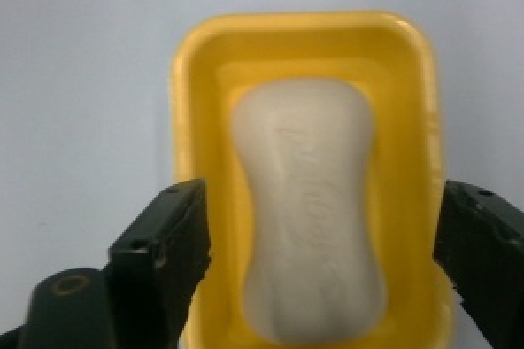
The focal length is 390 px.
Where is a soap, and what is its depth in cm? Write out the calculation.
Location: (314, 286)
Edges: (301, 78), (317, 345)
Size in pixels = √((317 − 301)² + (345 − 78)²) = 267 px
Actual size ≈ 9.0 cm
Depth = focal length × actual size / size in pixels = 390 × 9.0 / 267 = 13.1 cm
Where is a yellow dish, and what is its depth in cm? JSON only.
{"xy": [363, 48], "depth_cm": 14.4}
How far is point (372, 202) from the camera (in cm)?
15.8
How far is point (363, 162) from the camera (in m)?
0.13
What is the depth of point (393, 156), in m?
0.15
